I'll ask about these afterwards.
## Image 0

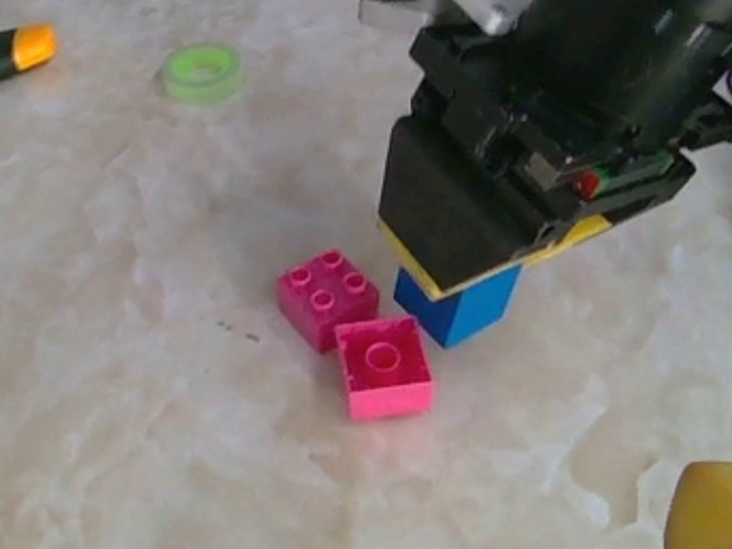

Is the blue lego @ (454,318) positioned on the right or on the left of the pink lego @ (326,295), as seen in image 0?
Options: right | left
right
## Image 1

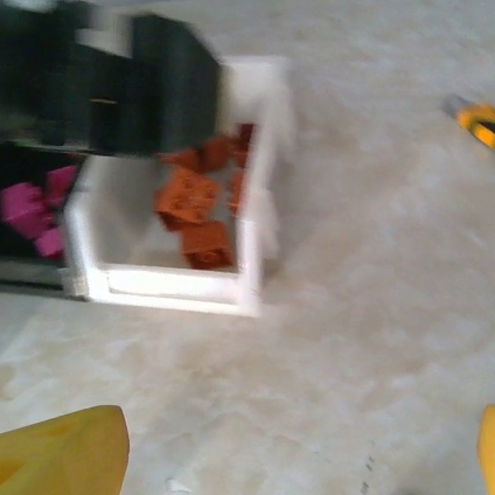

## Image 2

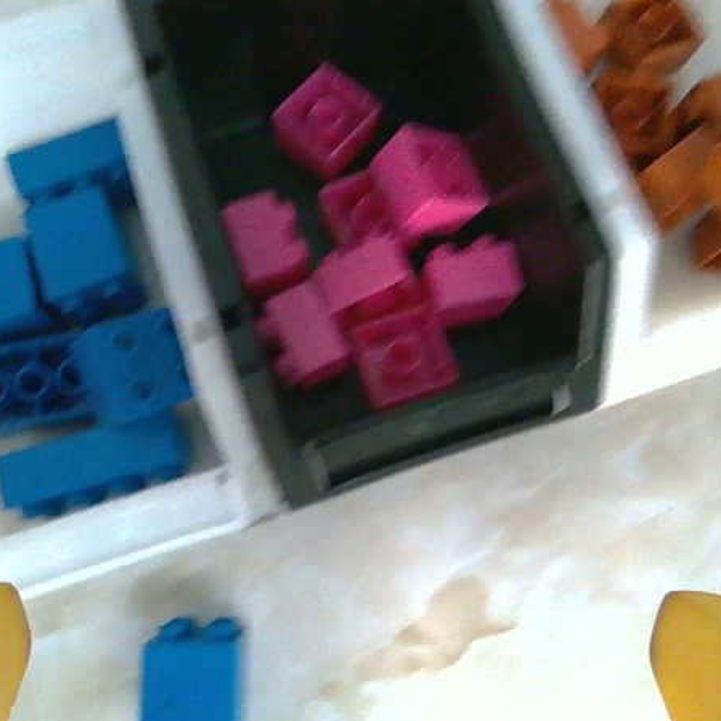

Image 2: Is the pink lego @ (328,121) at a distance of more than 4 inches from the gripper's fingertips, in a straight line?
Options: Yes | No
Yes
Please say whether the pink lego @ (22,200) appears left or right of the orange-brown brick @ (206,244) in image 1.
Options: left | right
left
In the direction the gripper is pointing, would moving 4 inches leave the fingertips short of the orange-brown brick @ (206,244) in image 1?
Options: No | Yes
Yes
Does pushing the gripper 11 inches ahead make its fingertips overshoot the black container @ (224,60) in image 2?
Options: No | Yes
Yes
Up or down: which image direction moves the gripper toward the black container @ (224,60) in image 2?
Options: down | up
up
